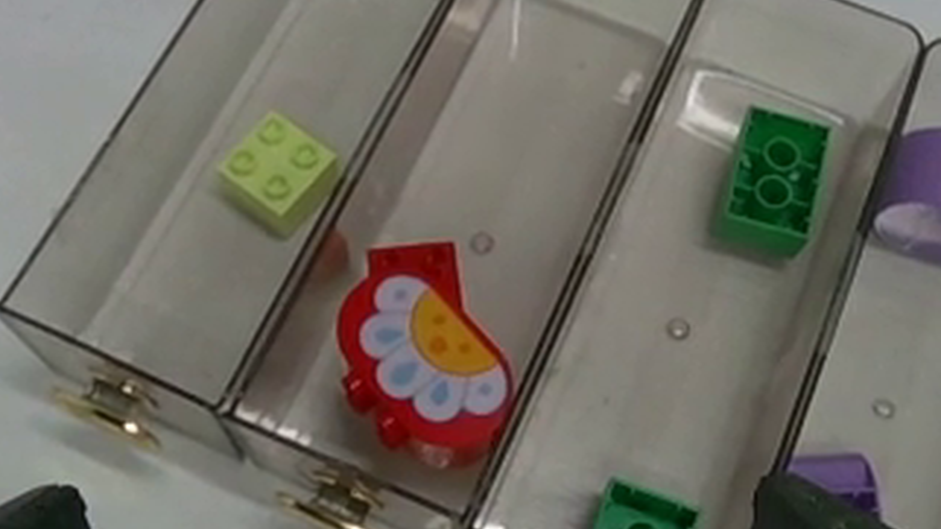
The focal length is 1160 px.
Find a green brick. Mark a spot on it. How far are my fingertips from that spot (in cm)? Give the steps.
Where the fingertips would meet: pixel (418, 505), depth ≈ 14.9 cm
Green brick: pixel (282, 173), depth ≈ 41.4 cm
Forward = object depth − fingertip depth = 41.4 − 14.9 = 26.5 cm
Right of the fingertips ≈ -5.8 cm
Down from the fingertips ≈ -8.4 cm
Distance = √(forward² + right² + down²) = √(26.5² + (-5.8)² + (-8.4)²) = 28.4 cm
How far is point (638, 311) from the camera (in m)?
0.426
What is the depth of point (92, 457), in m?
0.403
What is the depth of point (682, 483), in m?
0.405
